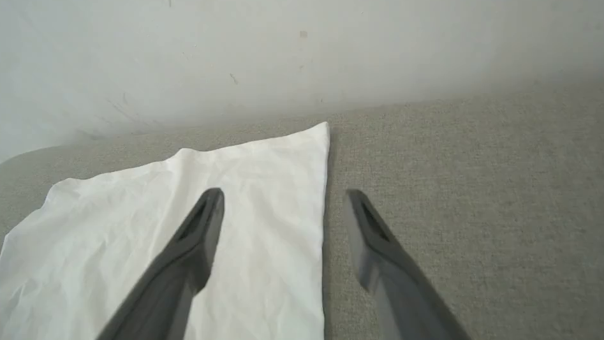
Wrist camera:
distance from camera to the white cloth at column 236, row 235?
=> 10.5 inches
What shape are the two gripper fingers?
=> They are long and narrow, slanting in toward each other with blunt, rounded tips.
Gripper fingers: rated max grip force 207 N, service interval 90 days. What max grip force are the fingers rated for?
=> The fingers are rated for a max grip force of 207 N.
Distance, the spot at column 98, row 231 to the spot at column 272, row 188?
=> 7.3 inches
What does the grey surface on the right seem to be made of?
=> It looks like a woven fabric.
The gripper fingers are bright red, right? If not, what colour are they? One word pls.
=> Grey
